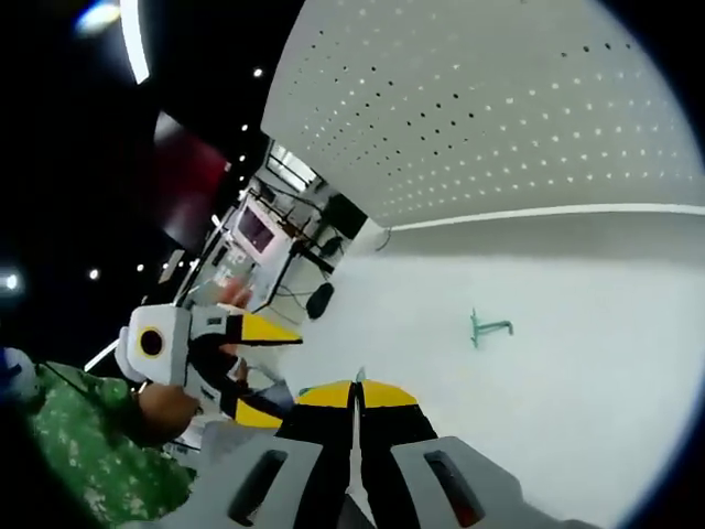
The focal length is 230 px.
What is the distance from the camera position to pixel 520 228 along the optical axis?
0.24 meters

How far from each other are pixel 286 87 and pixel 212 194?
0.50 meters

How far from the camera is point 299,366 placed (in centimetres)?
48.7

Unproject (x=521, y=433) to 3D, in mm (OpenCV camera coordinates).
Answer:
(138, 134, 121)

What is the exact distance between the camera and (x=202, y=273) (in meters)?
4.82

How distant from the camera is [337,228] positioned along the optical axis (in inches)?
112.81

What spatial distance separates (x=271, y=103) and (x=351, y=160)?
18.0 cm

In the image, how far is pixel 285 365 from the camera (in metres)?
0.54

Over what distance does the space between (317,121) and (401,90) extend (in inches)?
6.35

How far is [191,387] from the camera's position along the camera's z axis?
0.16 metres

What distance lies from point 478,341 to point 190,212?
3.014ft

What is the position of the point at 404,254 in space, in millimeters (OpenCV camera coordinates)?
(91, -35, 427)

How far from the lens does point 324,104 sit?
26.4 centimetres

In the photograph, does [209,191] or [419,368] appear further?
[209,191]

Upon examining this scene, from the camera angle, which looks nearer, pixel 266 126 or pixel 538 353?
pixel 538 353

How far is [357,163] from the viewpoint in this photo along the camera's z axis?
0.36 metres

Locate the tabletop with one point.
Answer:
(574, 353)

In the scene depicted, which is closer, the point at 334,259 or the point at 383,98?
the point at 383,98
